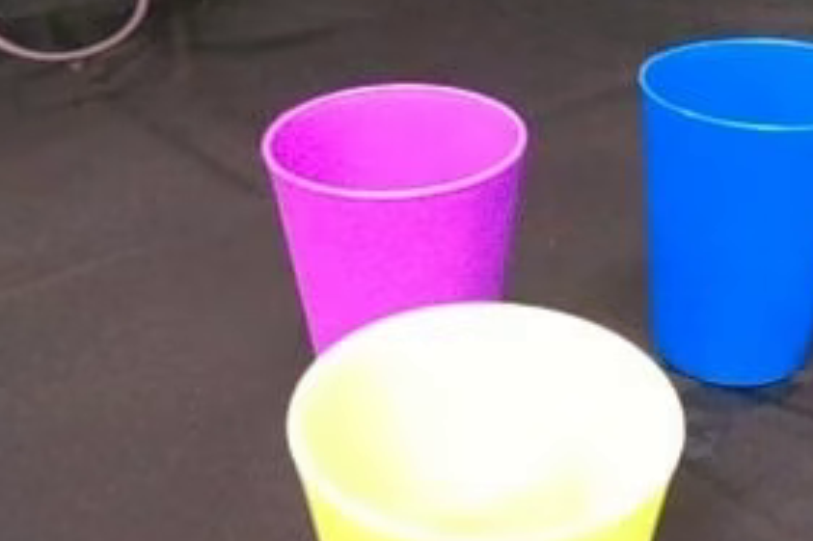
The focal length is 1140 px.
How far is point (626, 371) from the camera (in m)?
0.196
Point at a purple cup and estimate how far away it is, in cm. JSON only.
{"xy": [394, 160], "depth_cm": 31.1}
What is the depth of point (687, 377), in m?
0.324
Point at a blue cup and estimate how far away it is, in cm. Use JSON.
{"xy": [756, 253], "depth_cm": 28.9}
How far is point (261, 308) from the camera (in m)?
0.370
